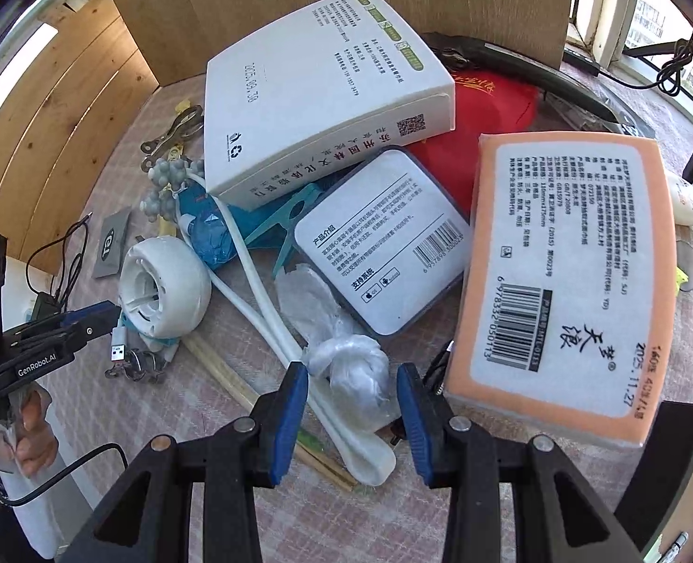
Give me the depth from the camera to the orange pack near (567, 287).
6.9 cm
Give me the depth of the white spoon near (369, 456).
11.1 cm
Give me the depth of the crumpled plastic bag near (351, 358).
11.2 cm
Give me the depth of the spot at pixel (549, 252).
7.5 cm
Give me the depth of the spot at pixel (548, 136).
7.7 cm
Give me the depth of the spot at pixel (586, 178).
6.6 cm
